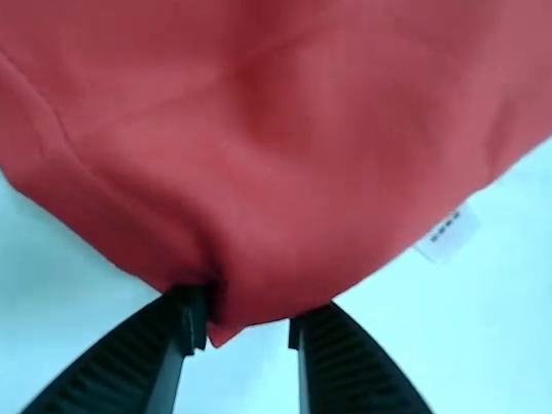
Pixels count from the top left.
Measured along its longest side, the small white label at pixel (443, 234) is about 0.7 inches.
